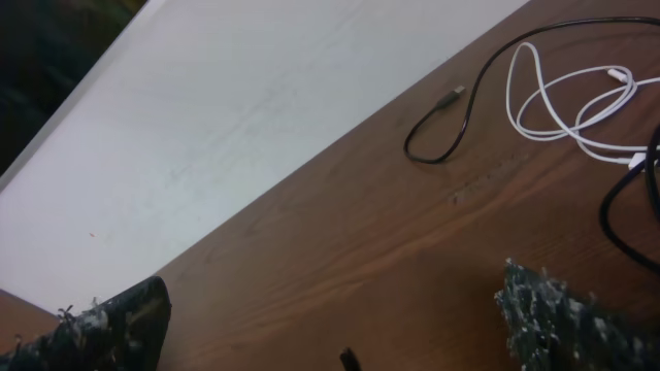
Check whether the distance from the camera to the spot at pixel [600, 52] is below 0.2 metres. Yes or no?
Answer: no
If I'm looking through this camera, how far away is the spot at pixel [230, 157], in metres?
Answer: Estimated at 0.633 metres.
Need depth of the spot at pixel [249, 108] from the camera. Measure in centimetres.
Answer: It's about 58.2 centimetres away.
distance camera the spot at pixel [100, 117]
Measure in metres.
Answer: 0.603 metres or so.
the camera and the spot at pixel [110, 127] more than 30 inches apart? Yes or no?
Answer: no
